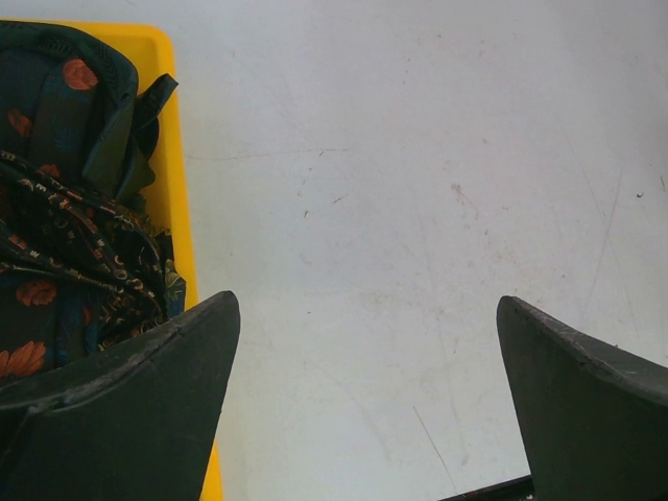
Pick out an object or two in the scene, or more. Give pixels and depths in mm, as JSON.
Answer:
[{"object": "yellow bin", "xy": [164, 63], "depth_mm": 336}]

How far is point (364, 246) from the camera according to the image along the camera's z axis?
0.40 metres

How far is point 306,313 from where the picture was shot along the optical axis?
370 millimetres

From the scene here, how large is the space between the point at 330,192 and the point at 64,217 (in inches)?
8.10

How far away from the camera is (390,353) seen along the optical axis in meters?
0.38

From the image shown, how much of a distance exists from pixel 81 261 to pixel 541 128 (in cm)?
45.6

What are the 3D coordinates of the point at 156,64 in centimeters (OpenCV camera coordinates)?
(-12.9, -13.6, 33.9)

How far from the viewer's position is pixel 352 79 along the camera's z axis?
0.45 meters

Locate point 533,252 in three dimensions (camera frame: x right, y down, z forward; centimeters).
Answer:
(20.1, 0.2, 43.5)

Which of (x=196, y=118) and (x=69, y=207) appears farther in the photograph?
(x=196, y=118)

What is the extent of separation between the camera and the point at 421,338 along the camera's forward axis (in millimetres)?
384

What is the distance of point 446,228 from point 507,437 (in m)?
0.19

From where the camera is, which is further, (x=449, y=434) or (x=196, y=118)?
(x=196, y=118)

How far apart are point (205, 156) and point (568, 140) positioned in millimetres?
390

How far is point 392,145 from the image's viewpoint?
435 millimetres

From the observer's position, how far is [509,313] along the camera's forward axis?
5.14 inches

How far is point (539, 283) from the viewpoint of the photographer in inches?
16.78

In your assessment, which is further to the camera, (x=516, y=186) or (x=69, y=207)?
(x=516, y=186)
